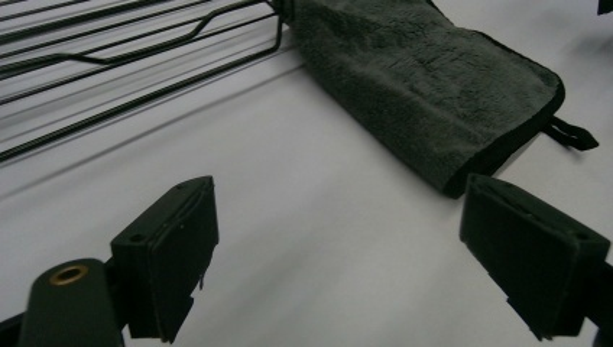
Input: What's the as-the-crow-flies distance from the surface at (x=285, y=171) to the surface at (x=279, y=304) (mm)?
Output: 75 millimeters
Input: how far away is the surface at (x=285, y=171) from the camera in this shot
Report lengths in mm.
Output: 187 millimeters
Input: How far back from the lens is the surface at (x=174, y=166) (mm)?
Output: 179 millimeters
